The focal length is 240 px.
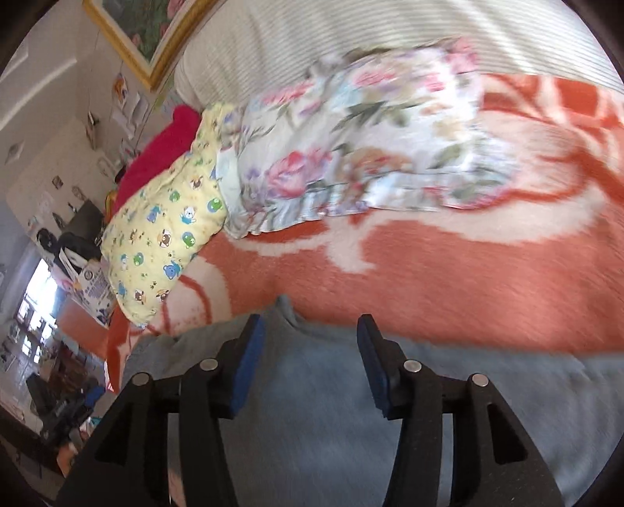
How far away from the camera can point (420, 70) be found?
8.68 inches

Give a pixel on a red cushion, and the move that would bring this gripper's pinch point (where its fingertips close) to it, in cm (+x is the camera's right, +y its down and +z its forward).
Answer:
(156, 156), offset (-42.2, -31.3, 39.1)

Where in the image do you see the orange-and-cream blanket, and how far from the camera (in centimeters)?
(449, 281), 17.3 centimeters

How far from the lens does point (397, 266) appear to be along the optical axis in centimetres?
20.9

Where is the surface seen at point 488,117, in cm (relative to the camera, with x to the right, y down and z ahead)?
(26.0, -20.3, 23.1)

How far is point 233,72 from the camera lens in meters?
0.387

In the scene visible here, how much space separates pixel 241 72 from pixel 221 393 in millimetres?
552

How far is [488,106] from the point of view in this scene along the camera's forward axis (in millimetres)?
233

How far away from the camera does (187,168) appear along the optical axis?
0.424 meters

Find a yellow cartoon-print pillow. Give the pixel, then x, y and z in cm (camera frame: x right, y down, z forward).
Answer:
(164,242), at (-26.1, -2.7, 37.6)

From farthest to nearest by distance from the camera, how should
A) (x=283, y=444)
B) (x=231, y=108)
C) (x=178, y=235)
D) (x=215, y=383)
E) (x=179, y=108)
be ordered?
(x=179, y=108) → (x=231, y=108) → (x=178, y=235) → (x=283, y=444) → (x=215, y=383)

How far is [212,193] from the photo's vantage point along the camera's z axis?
0.392m

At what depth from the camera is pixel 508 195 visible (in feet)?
0.571

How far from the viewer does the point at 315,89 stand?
31.5cm

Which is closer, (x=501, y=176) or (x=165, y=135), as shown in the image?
(x=501, y=176)

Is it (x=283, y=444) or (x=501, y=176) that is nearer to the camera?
(x=283, y=444)

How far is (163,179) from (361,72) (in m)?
0.473

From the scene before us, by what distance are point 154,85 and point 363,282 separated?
4.280 feet

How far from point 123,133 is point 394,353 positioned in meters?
2.033

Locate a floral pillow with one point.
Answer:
(371,156)

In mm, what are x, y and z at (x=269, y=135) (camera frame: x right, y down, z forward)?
(-63, -189, 337)
